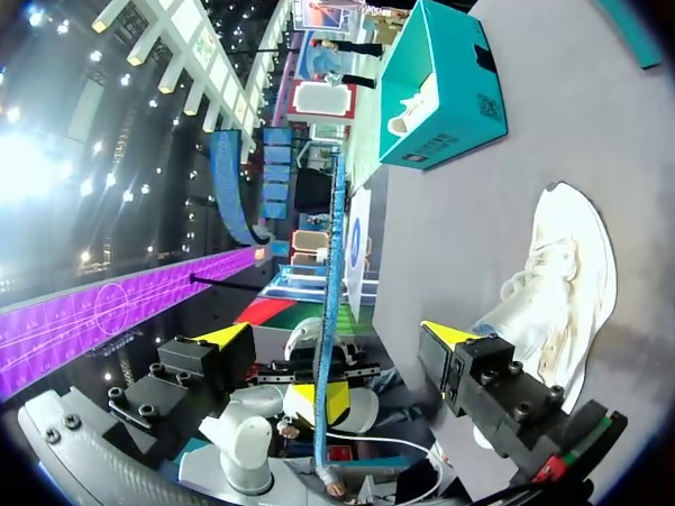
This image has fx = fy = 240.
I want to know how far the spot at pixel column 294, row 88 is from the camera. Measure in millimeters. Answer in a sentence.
From the viewpoint of this photo, the spot at pixel column 294, row 88 is 6380 millimeters away.
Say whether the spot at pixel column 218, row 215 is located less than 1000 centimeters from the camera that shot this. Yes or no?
yes
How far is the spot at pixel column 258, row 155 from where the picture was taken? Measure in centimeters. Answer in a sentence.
In this image, the depth of the spot at pixel column 258, row 155 is roughly 707.8 centimeters.
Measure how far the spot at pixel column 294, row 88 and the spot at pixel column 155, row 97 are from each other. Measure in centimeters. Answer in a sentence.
distance from the spot at pixel column 294, row 88 to the spot at pixel column 155, row 97 is roughly 451.7 centimeters
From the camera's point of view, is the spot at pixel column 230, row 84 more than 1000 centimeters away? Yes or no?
no
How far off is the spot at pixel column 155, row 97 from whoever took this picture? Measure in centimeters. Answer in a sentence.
In this image, the depth of the spot at pixel column 155, row 97 is roughly 343.6 centimeters.
